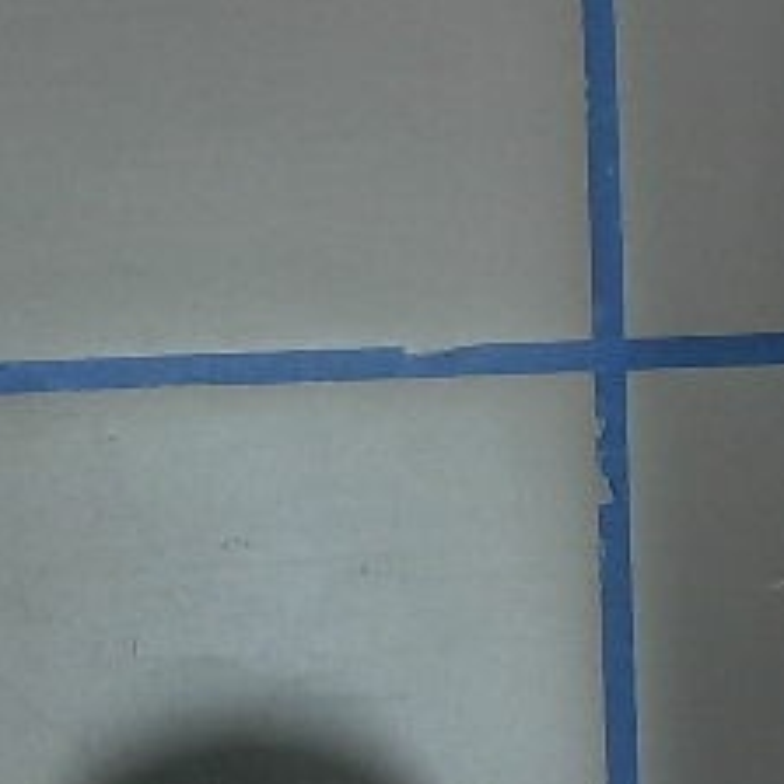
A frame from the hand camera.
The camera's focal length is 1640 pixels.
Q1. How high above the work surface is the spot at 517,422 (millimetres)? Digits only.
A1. 0

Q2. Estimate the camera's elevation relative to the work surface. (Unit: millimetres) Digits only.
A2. 508

